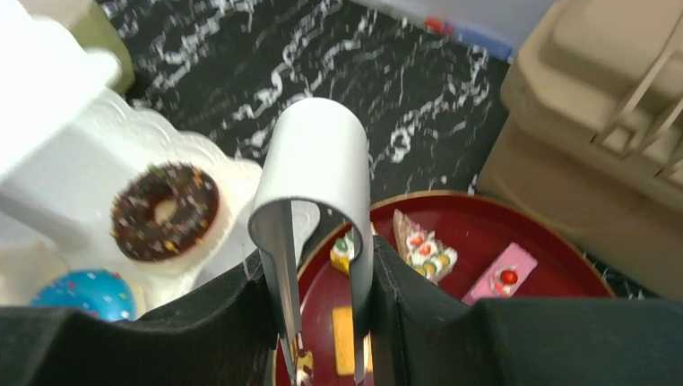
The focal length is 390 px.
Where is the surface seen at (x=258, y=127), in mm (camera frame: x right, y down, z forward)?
(-95, -75, 450)

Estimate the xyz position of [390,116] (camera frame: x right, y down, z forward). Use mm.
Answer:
(57, -88, 452)

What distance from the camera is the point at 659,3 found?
0.218 meters

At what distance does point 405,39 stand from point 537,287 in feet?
1.109

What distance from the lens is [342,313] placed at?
0.346 metres

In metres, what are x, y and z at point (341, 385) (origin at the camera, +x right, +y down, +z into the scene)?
(0.000, 0.164, 0.328)

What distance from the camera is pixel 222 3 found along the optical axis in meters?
0.542

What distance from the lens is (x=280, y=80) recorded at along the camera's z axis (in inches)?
18.90

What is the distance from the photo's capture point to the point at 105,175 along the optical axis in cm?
27.1

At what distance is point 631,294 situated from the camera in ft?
1.176

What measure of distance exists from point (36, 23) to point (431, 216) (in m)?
0.329

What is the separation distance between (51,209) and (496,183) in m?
0.356

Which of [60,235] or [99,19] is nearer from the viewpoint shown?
[60,235]

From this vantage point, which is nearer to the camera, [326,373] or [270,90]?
[326,373]

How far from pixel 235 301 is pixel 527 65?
232mm

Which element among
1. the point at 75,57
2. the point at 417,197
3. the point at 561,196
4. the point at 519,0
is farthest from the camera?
the point at 519,0

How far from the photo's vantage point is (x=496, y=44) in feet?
1.620

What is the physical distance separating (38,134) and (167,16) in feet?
1.574

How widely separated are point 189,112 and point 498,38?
39.5 centimetres

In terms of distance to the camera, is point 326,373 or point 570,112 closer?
point 570,112

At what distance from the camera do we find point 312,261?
0.353m

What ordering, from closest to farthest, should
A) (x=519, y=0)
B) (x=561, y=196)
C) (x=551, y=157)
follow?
(x=551, y=157) < (x=561, y=196) < (x=519, y=0)

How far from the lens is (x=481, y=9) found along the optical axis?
1.580ft
